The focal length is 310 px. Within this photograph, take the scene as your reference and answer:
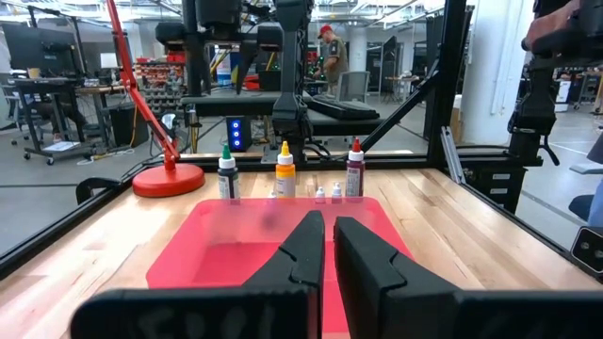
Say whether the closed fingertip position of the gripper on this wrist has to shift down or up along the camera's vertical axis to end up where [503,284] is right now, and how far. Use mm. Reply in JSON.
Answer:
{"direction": "down", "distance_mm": 122}

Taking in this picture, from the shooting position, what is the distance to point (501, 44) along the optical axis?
3365mm

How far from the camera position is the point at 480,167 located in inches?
32.51

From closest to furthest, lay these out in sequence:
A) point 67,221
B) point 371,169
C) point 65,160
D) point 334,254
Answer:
point 334,254 → point 67,221 → point 371,169 → point 65,160

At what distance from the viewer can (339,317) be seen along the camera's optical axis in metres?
0.324

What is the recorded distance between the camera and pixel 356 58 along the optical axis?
14.951 ft

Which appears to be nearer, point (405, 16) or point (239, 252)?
point (239, 252)

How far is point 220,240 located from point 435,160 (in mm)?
617

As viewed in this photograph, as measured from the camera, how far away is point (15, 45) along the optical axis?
309.2 cm

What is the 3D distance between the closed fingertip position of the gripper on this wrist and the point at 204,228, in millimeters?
384

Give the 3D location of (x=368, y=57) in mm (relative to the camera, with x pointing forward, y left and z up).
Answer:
(4587, -976, 1731)

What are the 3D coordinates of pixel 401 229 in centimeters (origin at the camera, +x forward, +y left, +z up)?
(51.1, -16.4, -9.5)

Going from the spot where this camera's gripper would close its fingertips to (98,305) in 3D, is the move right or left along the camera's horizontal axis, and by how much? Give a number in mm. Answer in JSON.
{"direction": "left", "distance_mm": 34}

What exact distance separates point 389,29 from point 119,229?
471.6cm

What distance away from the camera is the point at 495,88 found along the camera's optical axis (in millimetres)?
3514

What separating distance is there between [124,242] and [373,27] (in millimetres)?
4713

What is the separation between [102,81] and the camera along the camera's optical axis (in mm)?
3801

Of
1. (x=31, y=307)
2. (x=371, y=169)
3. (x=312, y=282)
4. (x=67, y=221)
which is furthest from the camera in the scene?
(x=371, y=169)

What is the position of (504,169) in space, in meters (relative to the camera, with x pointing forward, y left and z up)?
(0.831, -0.551, 0.010)

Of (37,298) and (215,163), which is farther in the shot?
(215,163)

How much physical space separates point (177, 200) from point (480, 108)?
3.972m

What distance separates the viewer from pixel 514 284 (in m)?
0.378

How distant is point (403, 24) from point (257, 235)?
185.57 inches

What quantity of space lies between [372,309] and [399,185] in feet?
2.137

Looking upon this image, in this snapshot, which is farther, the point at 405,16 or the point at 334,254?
the point at 405,16

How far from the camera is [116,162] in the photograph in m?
3.386

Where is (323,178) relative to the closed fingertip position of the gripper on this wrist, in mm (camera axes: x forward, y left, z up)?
(667, -39, 4)
